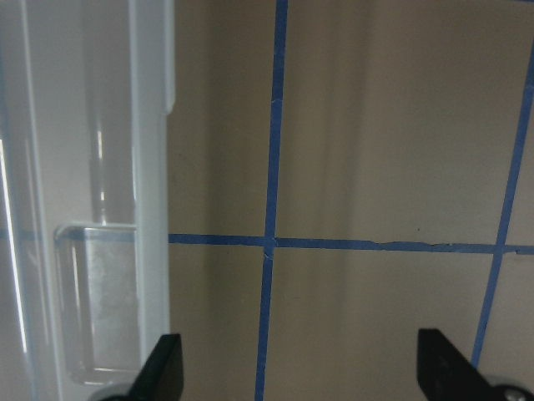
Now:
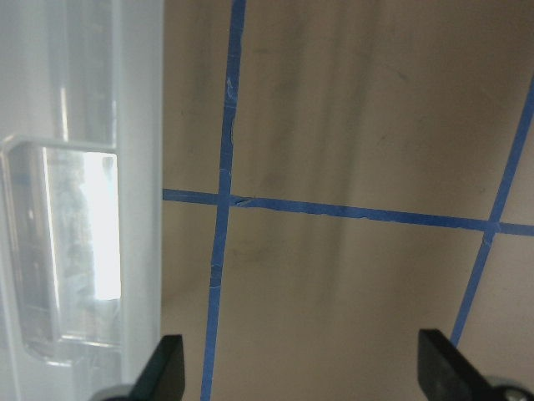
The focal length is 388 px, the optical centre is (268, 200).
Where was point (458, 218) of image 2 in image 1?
[232, 236]
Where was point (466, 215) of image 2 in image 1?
[239, 233]
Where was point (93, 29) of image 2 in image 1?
out of view
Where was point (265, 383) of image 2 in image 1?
out of view
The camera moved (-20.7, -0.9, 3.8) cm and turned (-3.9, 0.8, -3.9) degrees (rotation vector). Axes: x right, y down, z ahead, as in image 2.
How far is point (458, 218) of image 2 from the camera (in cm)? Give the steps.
In image 1: (232, 236)
Lens distortion: small
Corrected for the turn = (232, 236) rotated by (3.9, -0.8, 3.9) degrees = (225, 207)
Disparity in x = 225 - 458 = -233 px
Pixels from centre = 225 - 268 = -43 px
Depth = (focal length · move right - pixels from centre · move ahead) / disparity = (388 · (-20.7) - (-43) · 3.8) / (-233) = (-8031.6 - (-163.4)) / (-233) = -7868.2 / (-233) = 33.8 cm
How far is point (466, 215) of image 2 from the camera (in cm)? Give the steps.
In image 1: (239, 233)
Lens distortion: small
Corrected for the turn = (239, 233) rotated by (3.9, -0.8, 3.9) degrees = (232, 204)
Disparity in x = 232 - 466 = -234 px
Pixels from centre = 232 - 268 = -36 px
Depth = (focal length · move right - pixels from centre · move ahead) / disparity = (388 · (-20.7) - (-36) · 3.8) / (-234) = (-8031.6 - (-136.8)) / (-234) = -7894.8 / (-234) = 33.7 cm
